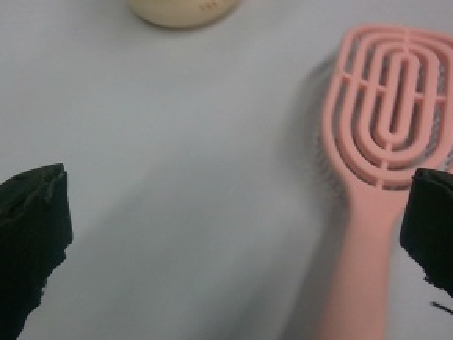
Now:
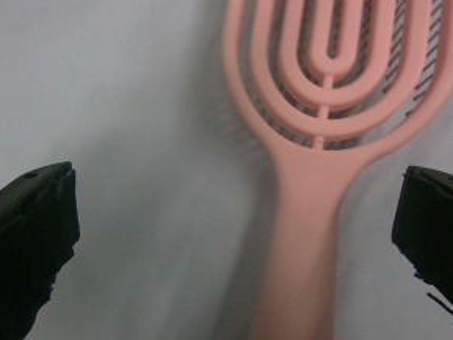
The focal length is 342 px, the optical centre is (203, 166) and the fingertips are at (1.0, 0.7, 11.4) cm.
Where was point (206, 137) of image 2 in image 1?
[291, 177]
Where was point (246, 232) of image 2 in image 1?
[316, 250]
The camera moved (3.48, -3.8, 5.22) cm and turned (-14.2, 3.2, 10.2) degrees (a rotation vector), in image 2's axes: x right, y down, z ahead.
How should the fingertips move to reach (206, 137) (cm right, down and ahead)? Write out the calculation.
Match in image 1: (291, 177)
Lens distortion: small
Without the rotation = (291, 177) rotated by (14.2, -3.2, -10.2) degrees = (266, 77)
Parallax in x = 266 - 206 = 60 px
Pixels from centre = 266 - 203 = 63 px
Depth = (focal length * move right - pixels from centre * move ahead) / parallax = (342 * 3.48 - 63 * 5.22) / 60 = (1190.16 - 328.86) / 60 = 861.3 / 60 = 14.4 cm
Right of the camera = (x - centre x) * depth / focal length = (206 - 203) * 14.4 / 342 = 0.1 cm
Down from the camera = (y - centre y) * depth / focal length = (137 - 166) * 14.4 / 342 = -1.2 cm
Offset = (right, down, depth) - fingertips = (0.1, -1.2, 14.4) - (1.0, 0.7, 11.4) = (-0.9, -1.9, 3.0) cm
If I closed now, would that point be between the fingertips? no
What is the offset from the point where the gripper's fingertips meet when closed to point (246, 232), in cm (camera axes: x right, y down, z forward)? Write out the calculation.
Match in image 1: (316, 250)
Lens distortion: small
Without the rotation = (316, 250) rotated by (14.2, -3.2, -10.2) degrees = (298, 145)
Parallax in y = 145 - 232 = -87 px
Pixels from centre = 145 - 166 = -21 px
Depth = (focal length * move down - pixels from centre * move ahead) / parallax = (342 * (-3.8) - (-21) * 5.22) / (-87) = (-1299.6 - (-109.62)) / (-87) = -1189.98 / (-87) = 13.7 cm
Right of the camera = (x - centre x) * depth / focal length = (246 - 203) * 13.7 / 342 = 1.7 cm
Down from the camera = (y - centre y) * depth / focal length = (232 - 166) * 13.7 / 342 = 2.6 cm
Offset = (right, down, depth) - fingertips = (1.7, 2.6, 13.7) - (1.0, 0.7, 11.4) = (0.7, 1.9, 2.3) cm
If I closed now, would that point be between the fingertips? no
